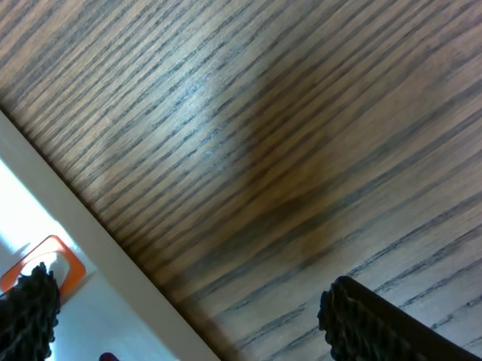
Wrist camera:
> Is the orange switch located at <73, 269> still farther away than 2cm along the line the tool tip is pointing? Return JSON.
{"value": false}
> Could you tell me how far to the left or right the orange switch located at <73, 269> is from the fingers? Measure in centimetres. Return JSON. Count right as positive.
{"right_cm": -3.8}
